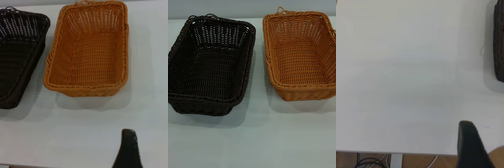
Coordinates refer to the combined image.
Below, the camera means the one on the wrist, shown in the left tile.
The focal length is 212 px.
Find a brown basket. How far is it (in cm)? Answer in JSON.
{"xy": [88, 48], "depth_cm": 61.7}
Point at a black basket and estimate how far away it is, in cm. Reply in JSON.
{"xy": [15, 53], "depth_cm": 64.4}
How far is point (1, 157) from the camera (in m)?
0.485
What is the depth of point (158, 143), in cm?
46.0
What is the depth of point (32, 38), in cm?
66.4
